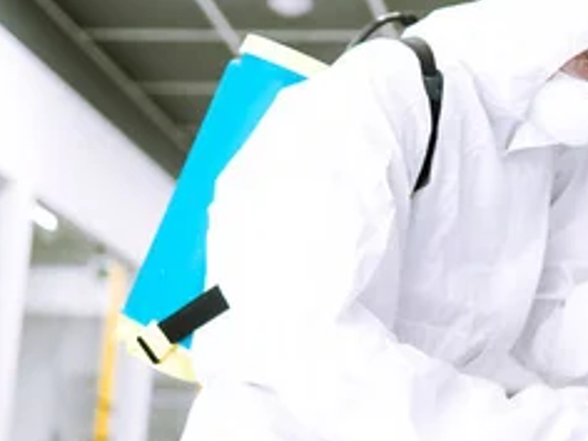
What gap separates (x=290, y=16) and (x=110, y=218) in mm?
1448

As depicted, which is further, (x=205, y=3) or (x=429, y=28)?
(x=205, y=3)

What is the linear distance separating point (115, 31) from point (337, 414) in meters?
4.51

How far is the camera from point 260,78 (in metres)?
2.16

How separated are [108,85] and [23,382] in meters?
1.55

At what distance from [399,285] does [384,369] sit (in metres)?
0.24

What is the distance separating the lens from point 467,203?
179cm

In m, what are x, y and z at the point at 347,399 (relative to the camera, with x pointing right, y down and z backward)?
(0.06, 0.20, -1.55)

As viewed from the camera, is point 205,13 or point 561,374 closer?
point 561,374

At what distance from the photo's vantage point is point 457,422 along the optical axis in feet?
5.10

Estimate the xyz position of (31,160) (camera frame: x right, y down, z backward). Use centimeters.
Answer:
(-100, -23, -553)

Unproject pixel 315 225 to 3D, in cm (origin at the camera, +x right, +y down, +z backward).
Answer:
(2, 1, -159)

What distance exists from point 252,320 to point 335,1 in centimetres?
382

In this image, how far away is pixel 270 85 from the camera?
2.15 metres

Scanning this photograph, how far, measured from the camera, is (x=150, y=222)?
7106 mm

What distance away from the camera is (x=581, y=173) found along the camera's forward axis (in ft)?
6.55

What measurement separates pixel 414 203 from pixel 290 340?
11.2 inches

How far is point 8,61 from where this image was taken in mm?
5328

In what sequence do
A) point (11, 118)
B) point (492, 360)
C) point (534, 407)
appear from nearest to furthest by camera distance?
point (534, 407), point (492, 360), point (11, 118)

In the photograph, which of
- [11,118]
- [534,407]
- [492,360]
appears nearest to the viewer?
[534,407]

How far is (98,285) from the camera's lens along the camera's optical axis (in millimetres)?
6478

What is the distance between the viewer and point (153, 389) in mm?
6987

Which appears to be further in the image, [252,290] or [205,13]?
[205,13]
